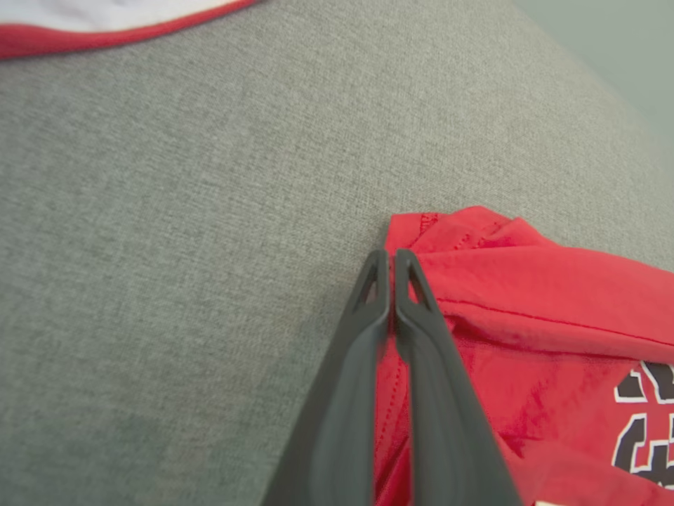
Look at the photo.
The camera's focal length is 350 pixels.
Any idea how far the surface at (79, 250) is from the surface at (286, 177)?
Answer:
About 6.3 centimetres.
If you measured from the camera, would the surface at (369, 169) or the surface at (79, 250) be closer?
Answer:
The surface at (79, 250).
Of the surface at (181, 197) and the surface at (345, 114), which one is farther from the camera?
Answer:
The surface at (345, 114).
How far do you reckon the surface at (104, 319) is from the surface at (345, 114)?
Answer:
About 10.9 centimetres.
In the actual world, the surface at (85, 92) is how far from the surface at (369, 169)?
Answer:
About 9.6 centimetres.
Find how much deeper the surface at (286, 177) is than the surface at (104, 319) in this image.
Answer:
About 2.5 centimetres.
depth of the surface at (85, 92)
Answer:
About 11.1 centimetres.
